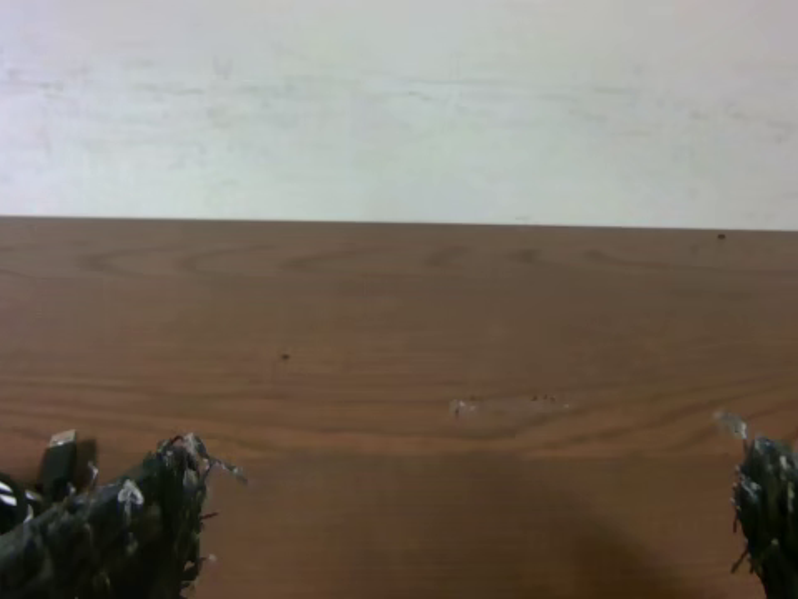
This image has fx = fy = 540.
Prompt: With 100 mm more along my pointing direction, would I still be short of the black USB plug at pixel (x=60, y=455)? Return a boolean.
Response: True

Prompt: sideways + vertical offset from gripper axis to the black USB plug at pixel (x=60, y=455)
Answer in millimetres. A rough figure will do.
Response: Left 217 mm, down 129 mm.

